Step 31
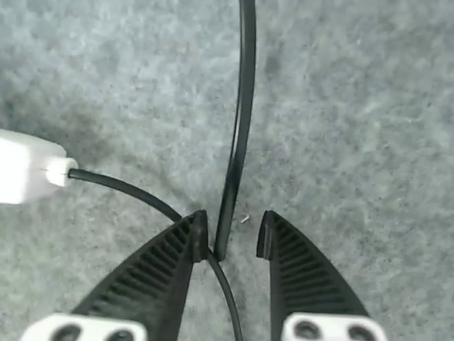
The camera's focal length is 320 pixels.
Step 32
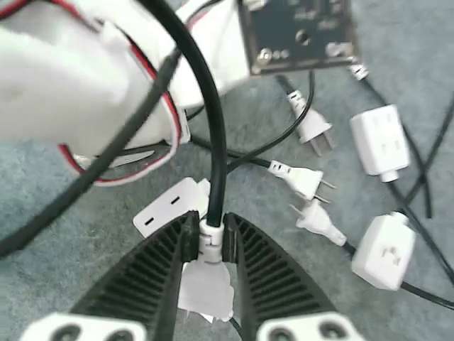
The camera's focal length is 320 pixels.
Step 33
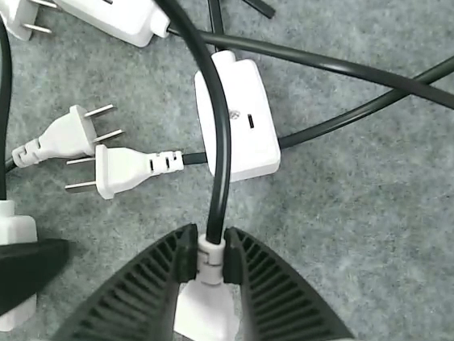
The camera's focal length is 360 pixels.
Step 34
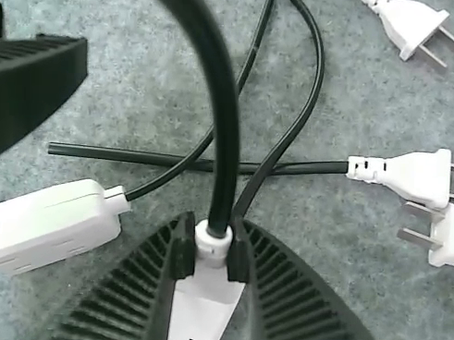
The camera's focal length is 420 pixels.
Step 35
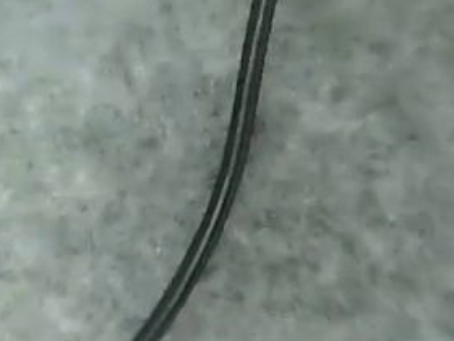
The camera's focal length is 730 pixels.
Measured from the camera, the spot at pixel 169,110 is 142 millimeters away.
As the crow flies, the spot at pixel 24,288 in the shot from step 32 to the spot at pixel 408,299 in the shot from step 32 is 281 millimeters.
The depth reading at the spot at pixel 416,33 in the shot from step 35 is 144 millimeters.
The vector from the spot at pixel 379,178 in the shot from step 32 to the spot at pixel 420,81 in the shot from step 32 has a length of 93 millimeters.
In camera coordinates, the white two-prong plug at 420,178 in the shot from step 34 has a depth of 162 millimeters.
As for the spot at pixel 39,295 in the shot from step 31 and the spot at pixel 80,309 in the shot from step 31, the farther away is the spot at pixel 39,295 in the shot from step 31.
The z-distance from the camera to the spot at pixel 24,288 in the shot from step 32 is 214 millimeters.
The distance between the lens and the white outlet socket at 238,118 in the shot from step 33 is 155 millimeters.
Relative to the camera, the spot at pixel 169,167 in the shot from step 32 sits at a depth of 236 millimeters.
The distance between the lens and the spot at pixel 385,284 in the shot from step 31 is 143 millimeters.
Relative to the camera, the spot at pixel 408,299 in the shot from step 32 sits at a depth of 253 millimeters.
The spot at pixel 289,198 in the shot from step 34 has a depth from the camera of 177 millimeters.
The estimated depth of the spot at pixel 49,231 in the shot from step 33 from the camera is 179 millimeters.
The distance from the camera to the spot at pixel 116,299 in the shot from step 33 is 91 millimeters.
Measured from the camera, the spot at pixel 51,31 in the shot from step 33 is 181 millimeters away.
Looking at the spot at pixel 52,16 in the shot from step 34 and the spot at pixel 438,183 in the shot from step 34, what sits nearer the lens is the spot at pixel 438,183 in the shot from step 34.
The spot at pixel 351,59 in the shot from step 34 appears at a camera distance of 190 millimeters.
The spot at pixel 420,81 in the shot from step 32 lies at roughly 275 millimeters from the camera.
